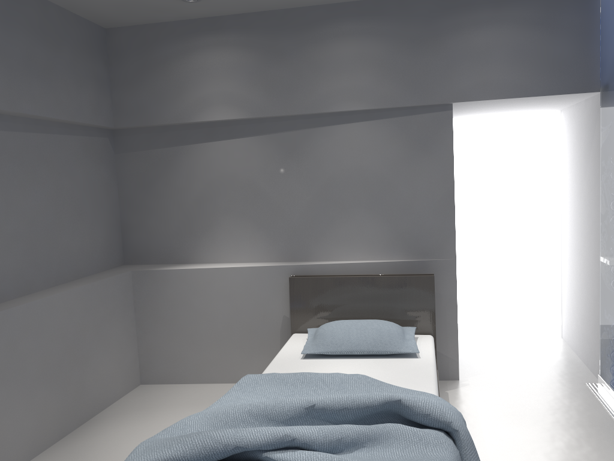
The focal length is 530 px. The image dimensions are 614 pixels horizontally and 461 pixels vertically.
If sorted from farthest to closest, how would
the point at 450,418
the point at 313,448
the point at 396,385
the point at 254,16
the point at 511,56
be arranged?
the point at 254,16, the point at 511,56, the point at 396,385, the point at 450,418, the point at 313,448

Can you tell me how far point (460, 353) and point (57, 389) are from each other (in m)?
3.07

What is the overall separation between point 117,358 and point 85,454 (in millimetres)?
860

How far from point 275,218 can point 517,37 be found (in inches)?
82.9

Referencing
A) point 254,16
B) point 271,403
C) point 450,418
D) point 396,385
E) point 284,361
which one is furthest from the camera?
point 254,16

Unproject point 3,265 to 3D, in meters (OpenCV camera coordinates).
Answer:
(-1.78, 0.20, 3.12)

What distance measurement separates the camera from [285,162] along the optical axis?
13.1 feet

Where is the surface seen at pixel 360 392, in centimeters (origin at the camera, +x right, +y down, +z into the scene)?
(27, 81, 265)

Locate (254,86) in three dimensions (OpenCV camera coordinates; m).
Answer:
(-0.39, -1.06, 3.92)

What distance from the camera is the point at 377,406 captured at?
2.24 m

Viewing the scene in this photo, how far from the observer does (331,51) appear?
12.4 ft

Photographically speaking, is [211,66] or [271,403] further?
[211,66]

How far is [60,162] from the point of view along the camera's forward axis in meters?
3.64

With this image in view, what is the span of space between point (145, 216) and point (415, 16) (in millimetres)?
2540

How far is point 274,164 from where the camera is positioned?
13.2 feet

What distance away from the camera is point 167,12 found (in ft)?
12.4

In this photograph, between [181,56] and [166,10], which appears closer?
[166,10]

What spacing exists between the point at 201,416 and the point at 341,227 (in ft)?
6.36

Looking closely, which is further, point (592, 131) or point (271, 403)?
point (592, 131)

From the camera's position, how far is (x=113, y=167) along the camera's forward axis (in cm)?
426

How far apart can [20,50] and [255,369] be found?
8.69 feet

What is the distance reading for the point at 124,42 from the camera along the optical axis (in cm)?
406

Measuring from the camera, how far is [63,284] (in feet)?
11.8
